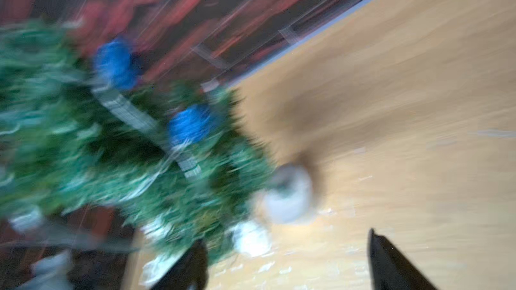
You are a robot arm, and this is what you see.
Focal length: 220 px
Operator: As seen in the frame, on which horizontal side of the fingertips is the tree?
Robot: Left
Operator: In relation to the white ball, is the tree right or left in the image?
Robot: Left
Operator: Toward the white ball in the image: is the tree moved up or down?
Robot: Down
